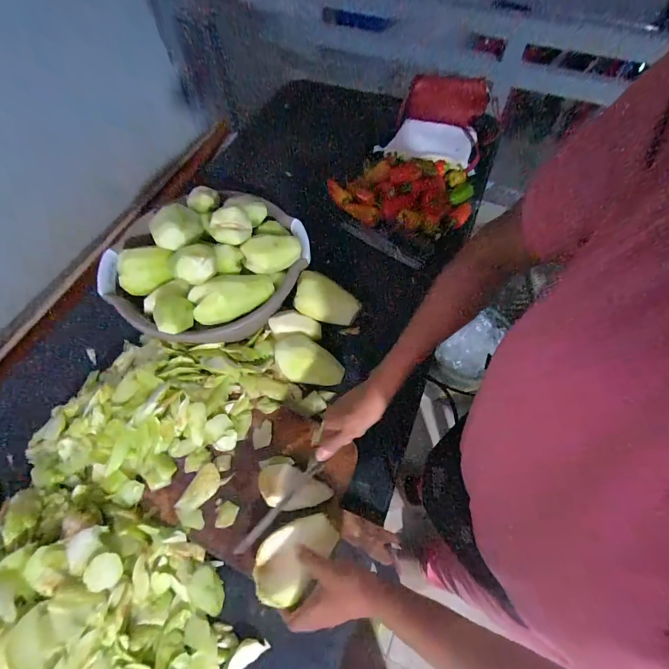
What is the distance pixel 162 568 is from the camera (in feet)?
1.62

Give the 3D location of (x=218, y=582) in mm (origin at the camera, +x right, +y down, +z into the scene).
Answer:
(-171, 364, 509)

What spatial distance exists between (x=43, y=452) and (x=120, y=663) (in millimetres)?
342

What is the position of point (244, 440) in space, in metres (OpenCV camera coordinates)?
(-0.152, 0.178, 0.583)

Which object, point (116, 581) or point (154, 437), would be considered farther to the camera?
point (154, 437)

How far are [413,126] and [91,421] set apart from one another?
1.07 meters

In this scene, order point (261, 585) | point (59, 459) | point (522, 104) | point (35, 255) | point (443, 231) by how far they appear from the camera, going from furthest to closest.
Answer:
1. point (35, 255)
2. point (522, 104)
3. point (443, 231)
4. point (59, 459)
5. point (261, 585)

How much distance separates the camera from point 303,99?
0.43 m

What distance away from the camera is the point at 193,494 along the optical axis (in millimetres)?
540

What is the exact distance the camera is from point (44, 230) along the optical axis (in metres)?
1.13

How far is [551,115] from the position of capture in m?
1.03

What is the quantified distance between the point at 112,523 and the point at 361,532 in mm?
372

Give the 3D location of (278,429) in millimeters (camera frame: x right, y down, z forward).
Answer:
(-97, 165, 603)

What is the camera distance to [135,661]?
44.6cm

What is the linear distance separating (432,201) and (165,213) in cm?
62.3

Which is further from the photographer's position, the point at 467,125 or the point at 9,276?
the point at 9,276

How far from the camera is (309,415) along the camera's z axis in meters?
0.62

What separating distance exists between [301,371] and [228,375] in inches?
5.32

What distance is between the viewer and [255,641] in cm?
47.2

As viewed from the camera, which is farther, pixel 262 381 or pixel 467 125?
pixel 467 125

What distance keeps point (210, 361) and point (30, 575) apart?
36.1 centimetres

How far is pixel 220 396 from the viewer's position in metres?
0.61

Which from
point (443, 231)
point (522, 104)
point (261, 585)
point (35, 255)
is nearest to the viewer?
point (261, 585)
